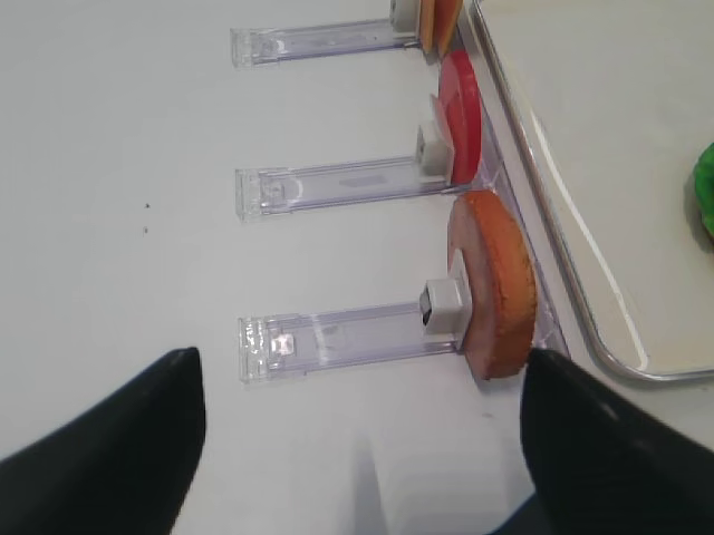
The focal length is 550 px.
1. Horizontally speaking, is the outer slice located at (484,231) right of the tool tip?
Yes
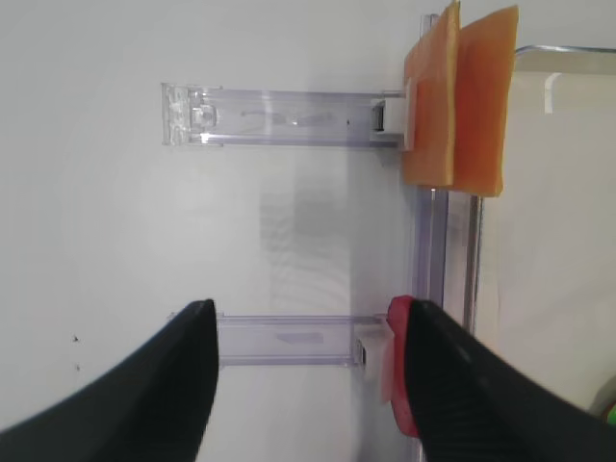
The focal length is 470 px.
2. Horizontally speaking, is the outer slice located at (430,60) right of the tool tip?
Yes
